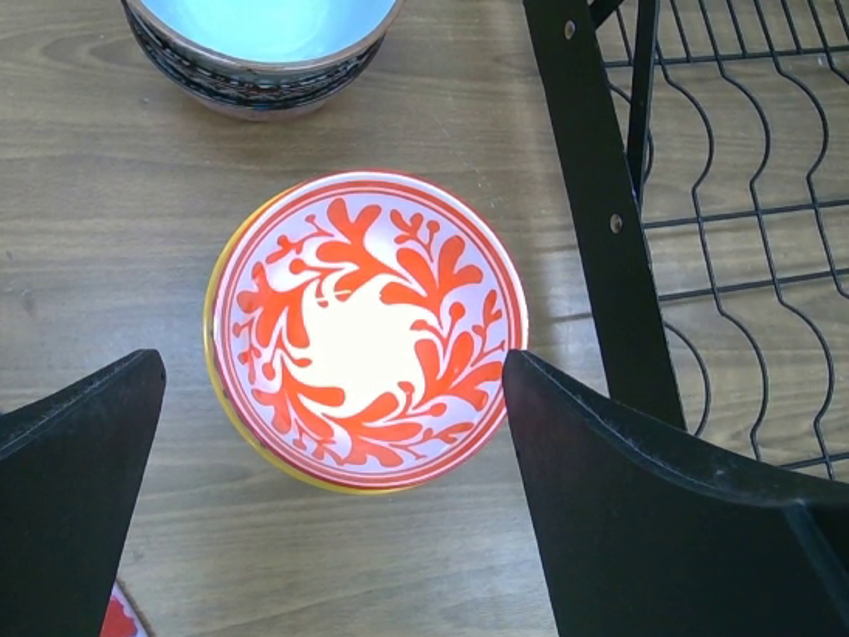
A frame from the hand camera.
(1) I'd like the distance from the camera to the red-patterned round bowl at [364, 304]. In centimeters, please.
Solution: 26.3 centimeters
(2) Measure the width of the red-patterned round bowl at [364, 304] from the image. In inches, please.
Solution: 4.6 inches
